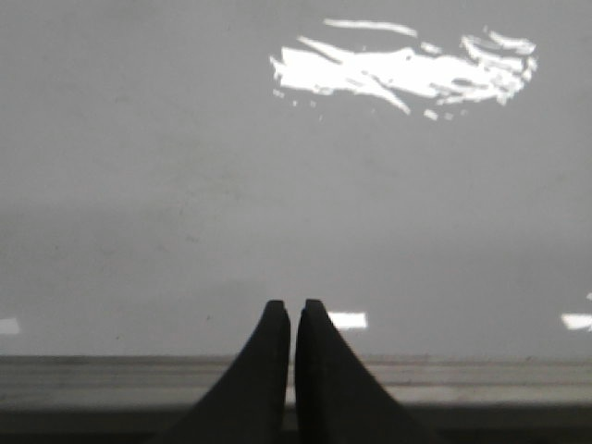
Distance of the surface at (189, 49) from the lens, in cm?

20.1 cm.

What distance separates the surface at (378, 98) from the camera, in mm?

205 mm.

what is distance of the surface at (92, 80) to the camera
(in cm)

19.4 cm.

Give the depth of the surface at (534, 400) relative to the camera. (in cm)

18.7 cm.

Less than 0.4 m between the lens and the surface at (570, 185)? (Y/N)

Y.

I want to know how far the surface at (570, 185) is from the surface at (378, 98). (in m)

0.094 m.

